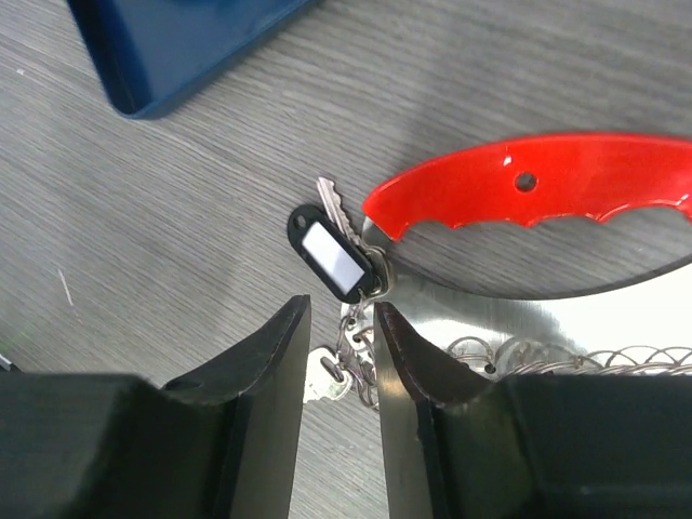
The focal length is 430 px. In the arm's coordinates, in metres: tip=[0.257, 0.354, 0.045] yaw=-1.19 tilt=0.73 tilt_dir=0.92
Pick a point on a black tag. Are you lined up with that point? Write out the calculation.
Black tag: at (344, 269)
Spot straight below the gripper: (363, 291)
Offset right in the image ~ -0.009 m
Offset up in the image ~ 0.008 m
Image right, in the arm's axes = (cos(yaw), sin(yaw)) = (cos(-1.19), sin(-1.19)) = (0.372, -0.928)
Image up, in the arm's axes = (-sin(yaw), cos(yaw)) = (0.928, 0.372)
Move = offset right * image right + offset up * image up = -0.009 * (0.372, -0.928) + 0.008 * (0.928, 0.372) = (0.004, 0.011) m
Target = tip + move = (0.257, 0.354) + (0.004, 0.011) = (0.261, 0.365) m
Length of the move = sqrt(0.004**2 + 0.011**2) = 0.012 m
Lined up (within 0.02 m)? 0.012 < 0.02, so yes
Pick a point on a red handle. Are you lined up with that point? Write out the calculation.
Red handle: at (527, 181)
Spot straight below the gripper: (363, 291)
Offset right in the image ~ 0.055 m
Offset up in the image ~ 0.046 m
Image right, in the arm's axes = (cos(yaw), sin(yaw)) = (cos(-1.19), sin(-1.19)) = (0.372, -0.928)
Image up, in the arm's axes = (-sin(yaw), cos(yaw)) = (0.928, 0.372)
Move = offset right * image right + offset up * image up = 0.055 * (0.372, -0.928) + 0.046 * (0.928, 0.372) = (0.063, -0.034) m
Target = tip + move = (0.257, 0.354) + (0.063, -0.034) = (0.320, 0.320) m
Length of the move = sqrt(0.063**2 + (-0.034)**2) = 0.072 m
Lined up (within 0.02 m)? 0.072 >= 0.02, so no
